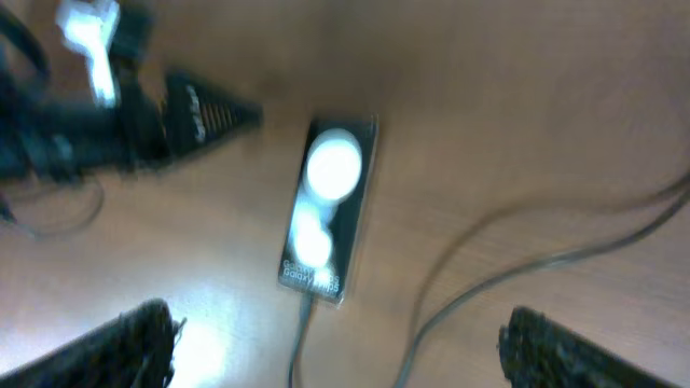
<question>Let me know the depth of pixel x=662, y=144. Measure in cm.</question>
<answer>about 22.8 cm</answer>
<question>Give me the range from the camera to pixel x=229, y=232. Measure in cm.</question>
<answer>about 37.2 cm</answer>
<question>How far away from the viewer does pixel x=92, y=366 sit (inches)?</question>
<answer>about 2.6 in</answer>
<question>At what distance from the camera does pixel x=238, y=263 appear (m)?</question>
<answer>about 0.361 m</answer>
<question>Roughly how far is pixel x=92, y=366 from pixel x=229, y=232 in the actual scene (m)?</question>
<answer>about 0.315 m</answer>
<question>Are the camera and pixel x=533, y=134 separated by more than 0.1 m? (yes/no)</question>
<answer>yes</answer>
